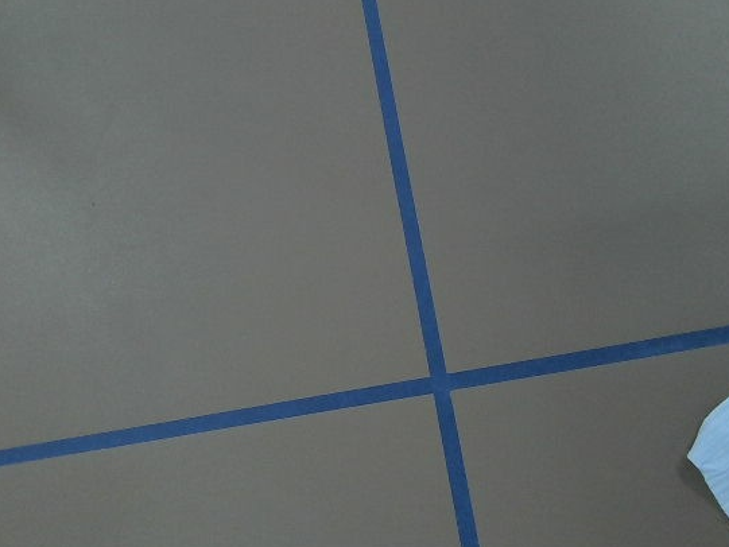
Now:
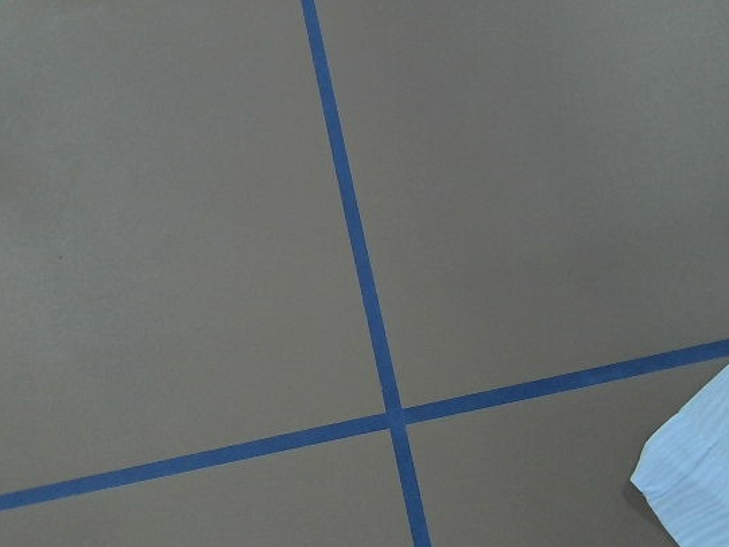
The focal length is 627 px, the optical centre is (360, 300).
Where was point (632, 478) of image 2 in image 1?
[689, 456]
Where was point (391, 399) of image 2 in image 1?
[436, 363]
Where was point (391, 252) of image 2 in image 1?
[440, 210]
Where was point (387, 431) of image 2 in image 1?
[430, 396]
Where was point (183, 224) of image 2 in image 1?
[222, 173]
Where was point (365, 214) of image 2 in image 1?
[414, 169]
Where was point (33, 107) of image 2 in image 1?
[66, 46]
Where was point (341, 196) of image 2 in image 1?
[389, 149]
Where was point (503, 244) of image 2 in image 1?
[560, 205]
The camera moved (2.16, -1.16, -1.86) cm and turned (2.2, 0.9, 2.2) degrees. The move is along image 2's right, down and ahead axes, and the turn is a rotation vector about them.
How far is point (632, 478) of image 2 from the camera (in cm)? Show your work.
Match in image 1: (689, 456)
Lens distortion: small
Corrected for the turn = (689, 456) rotated by (-2.2, -0.9, -2.2) degrees = (686, 468)
Parallax in x = 686 - 632 = 54 px
Pixels from centre = 686 - 360 = 326 px
Depth = (focal length · move right - pixels from centre · move ahead) / parallax = (627 · 2.16 - 326 · (-1.86)) / 54 = (1354.32 - (-606.36)) / 54 = 1960.68 / 54 = 36.3 cm
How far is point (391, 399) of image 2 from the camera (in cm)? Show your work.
Match in image 1: (436, 363)
Lens distortion: small
Corrected for the turn = (436, 363) rotated by (-2.2, -0.9, -2.2) degrees = (429, 384)
Parallax in x = 429 - 391 = 38 px
Pixels from centre = 429 - 360 = 69 px
Depth = (focal length · move right - pixels from centre · move ahead) / parallax = (627 · 2.16 - 69 · (-1.86)) / 38 = (1354.32 - (-128.34)) / 38 = 1482.66 / 38 = 39.0 cm
